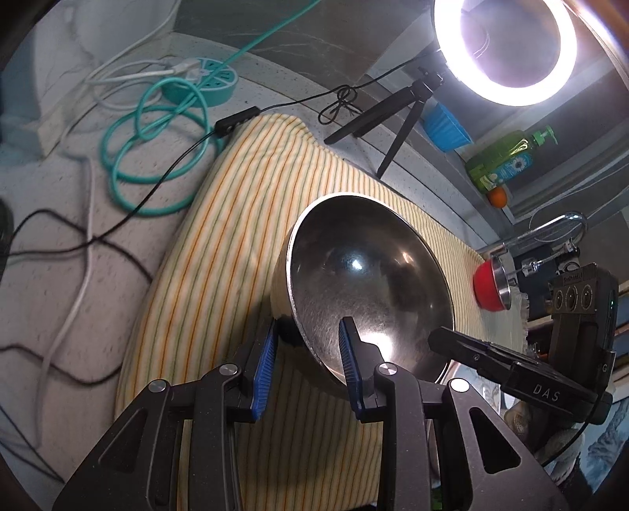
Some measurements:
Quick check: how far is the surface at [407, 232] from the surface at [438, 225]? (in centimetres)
approx. 26.5 centimetres
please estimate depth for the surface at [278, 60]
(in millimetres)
approx. 293 millimetres
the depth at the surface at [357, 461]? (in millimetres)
approx. 166 millimetres
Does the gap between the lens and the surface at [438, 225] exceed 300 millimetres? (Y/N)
Y
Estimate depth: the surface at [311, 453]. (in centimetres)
approx. 15.2 centimetres
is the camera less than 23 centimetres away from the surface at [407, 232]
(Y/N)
Y
